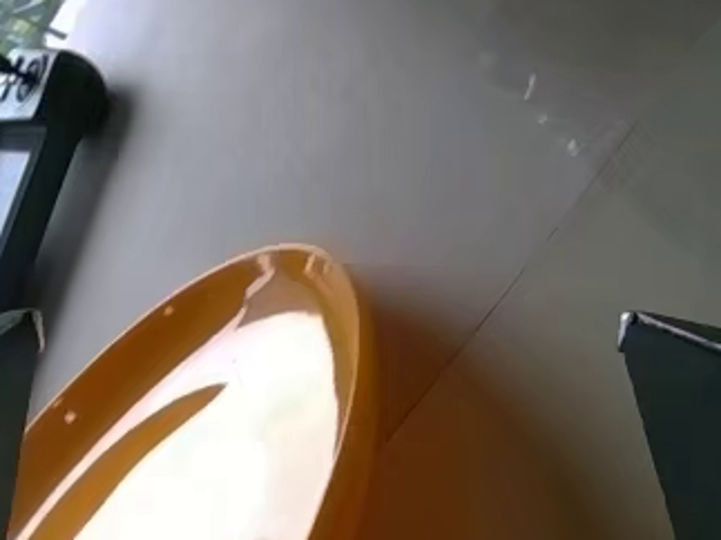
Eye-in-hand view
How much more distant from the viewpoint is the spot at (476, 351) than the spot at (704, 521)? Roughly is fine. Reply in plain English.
Around 3 in, I think.
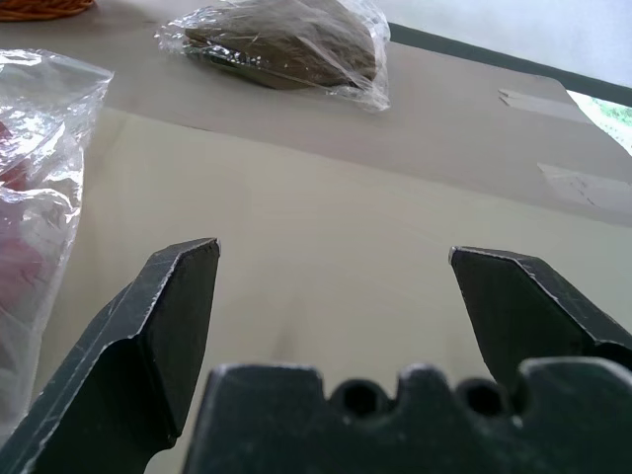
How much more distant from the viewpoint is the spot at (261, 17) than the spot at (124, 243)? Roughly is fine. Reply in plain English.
Around 5 in, I think.
